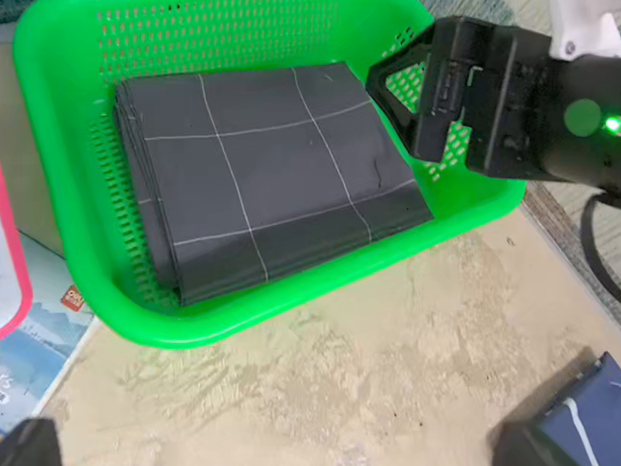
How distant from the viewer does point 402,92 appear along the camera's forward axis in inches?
11.42

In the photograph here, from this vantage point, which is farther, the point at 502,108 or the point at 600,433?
the point at 600,433

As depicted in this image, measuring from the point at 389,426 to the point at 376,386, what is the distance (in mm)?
27

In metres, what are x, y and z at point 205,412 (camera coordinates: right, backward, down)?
(-0.072, -0.359, 0.110)

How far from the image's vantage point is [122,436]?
335 mm

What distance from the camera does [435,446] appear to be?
16.17 inches

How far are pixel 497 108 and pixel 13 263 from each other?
0.25 m

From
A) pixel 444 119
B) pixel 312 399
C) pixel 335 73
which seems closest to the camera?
pixel 444 119

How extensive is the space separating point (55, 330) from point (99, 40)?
198 mm

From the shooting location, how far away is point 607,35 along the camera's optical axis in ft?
0.80

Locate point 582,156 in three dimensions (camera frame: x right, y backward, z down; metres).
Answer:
(0.118, -0.226, -0.033)

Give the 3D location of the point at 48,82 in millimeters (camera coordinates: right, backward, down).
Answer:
(-170, -311, -92)

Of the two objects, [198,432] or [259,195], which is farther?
[259,195]

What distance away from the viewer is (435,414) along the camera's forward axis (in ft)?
1.38

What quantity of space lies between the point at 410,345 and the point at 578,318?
0.20 metres

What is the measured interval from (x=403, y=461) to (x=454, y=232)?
15.9cm

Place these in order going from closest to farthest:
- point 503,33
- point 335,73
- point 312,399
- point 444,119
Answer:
point 503,33 < point 444,119 < point 312,399 < point 335,73

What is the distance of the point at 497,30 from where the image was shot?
0.23 meters

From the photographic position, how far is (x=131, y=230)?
1.239 ft

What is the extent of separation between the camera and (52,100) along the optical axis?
0.998ft

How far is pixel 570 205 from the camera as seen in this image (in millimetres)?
598

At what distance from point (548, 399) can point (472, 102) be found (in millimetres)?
322

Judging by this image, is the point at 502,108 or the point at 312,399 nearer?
the point at 502,108
